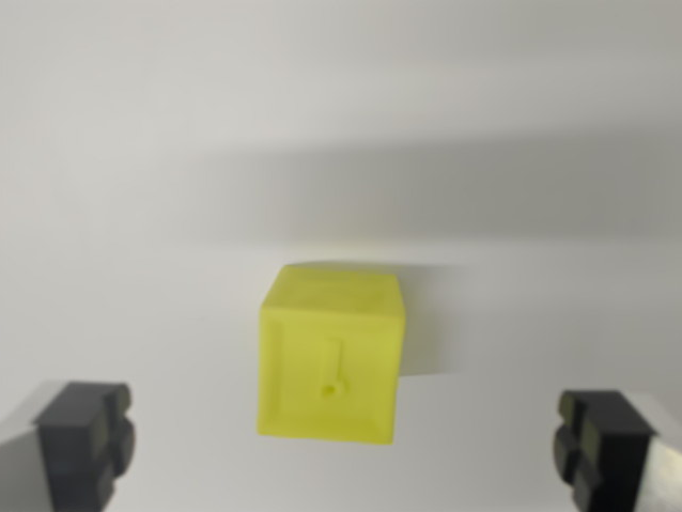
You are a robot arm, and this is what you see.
Question: Give an estimate of the distance between the small translucent yellow plastic cube at (334, 358) and point (444, 465). (Unit: centimetres) Number only.
Answer: 11.0

Question: What distance is there between point (342, 492) and the plain white table at (127, 214) in centimetres? Number only.
Answer: 17.4

Question: Please estimate how far point (440, 275) lies from point (372, 57). (Unit: centimetres) Number only.
Answer: 9.9

Question: I want the one farther from the camera, the small translucent yellow plastic cube at (334, 358) or point (342, 492).
Answer: point (342, 492)

Question: What is the depth value of the plain white table at (127, 214) in centimetres? Number only.
Answer: 24.5

Question: If you stretched a string from point (639, 330) straight to point (279, 237), how long would it be in centimetres? Number only.
Answer: 17.1

Question: point (372, 57) further than 50 cm from cam
Answer: no

